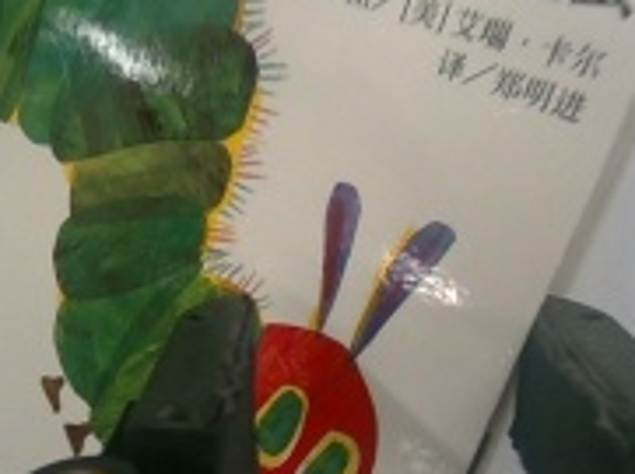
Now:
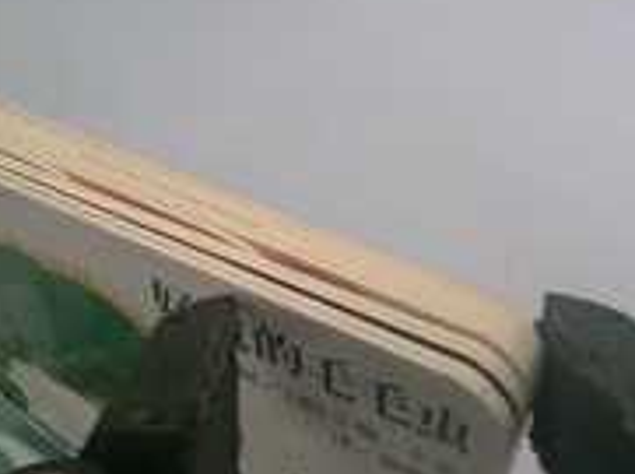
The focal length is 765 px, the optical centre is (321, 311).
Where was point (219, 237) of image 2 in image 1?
out of view
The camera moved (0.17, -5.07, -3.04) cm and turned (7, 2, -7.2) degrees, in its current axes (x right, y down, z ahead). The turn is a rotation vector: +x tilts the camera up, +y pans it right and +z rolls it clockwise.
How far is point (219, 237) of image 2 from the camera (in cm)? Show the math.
Match in image 1: out of view, so can't triangulate
Estimated depth ≈ 11.1 cm
